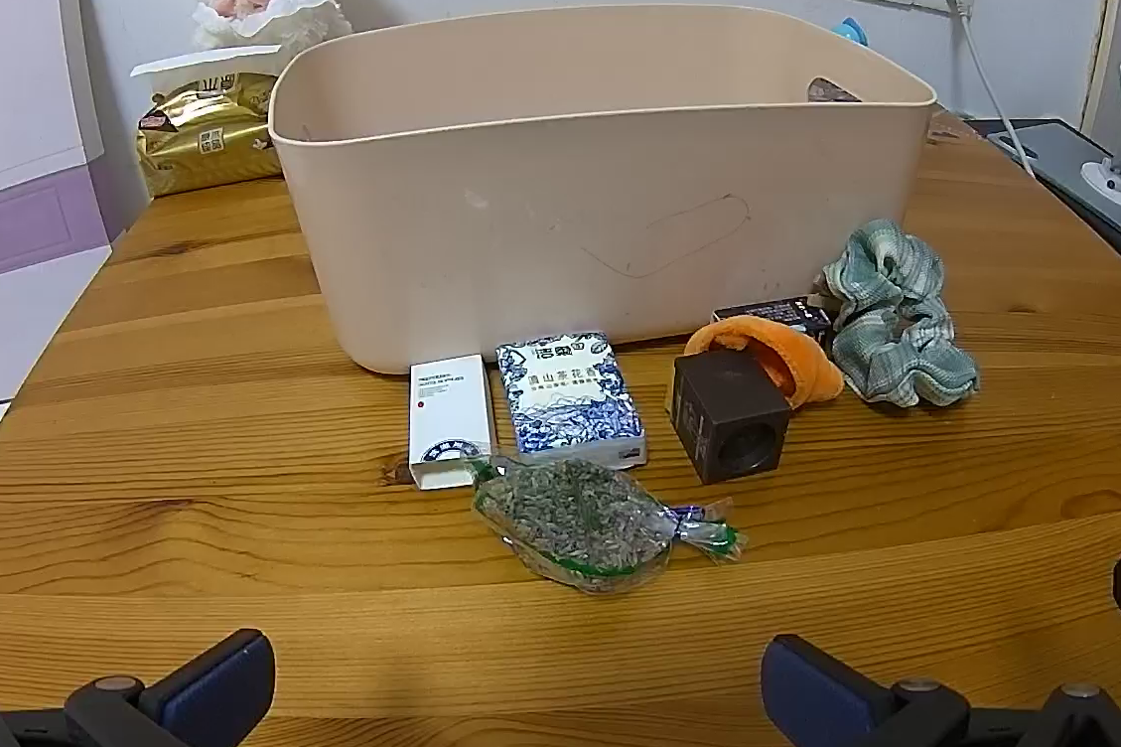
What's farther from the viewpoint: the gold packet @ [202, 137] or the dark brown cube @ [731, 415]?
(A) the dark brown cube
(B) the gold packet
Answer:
(B) the gold packet
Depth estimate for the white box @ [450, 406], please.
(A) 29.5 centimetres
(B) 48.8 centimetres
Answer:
(A) 29.5 centimetres
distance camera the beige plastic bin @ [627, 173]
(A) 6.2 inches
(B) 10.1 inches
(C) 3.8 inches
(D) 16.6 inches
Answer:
(B) 10.1 inches
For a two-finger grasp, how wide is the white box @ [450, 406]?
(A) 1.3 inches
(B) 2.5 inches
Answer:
(A) 1.3 inches
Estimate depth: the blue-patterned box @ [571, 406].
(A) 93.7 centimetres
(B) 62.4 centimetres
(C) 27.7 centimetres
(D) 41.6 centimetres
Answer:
(C) 27.7 centimetres
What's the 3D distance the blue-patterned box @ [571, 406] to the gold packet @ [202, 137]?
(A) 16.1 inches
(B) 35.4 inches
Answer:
(A) 16.1 inches
